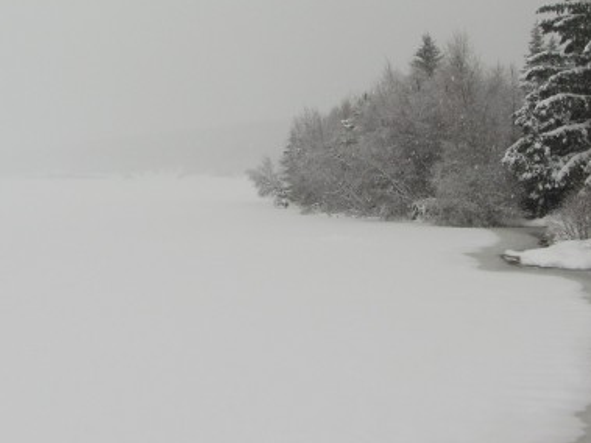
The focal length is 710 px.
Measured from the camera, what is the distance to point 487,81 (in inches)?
1804

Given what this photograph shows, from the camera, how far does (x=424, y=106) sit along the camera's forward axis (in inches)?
1455

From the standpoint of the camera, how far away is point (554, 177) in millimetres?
26730

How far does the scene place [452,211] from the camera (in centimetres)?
3380

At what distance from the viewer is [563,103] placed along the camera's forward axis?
26.7 metres

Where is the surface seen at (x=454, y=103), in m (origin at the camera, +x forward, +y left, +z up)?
(35.88, -8.62, 6.15)

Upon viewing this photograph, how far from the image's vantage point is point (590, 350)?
11.5 m

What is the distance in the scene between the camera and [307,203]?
45507mm

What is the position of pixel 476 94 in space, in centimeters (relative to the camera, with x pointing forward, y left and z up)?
(3758, -1025, 698)

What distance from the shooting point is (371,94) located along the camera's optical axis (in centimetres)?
4531

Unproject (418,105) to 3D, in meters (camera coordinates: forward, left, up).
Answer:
(37.14, -6.97, 6.26)

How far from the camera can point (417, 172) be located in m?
37.5
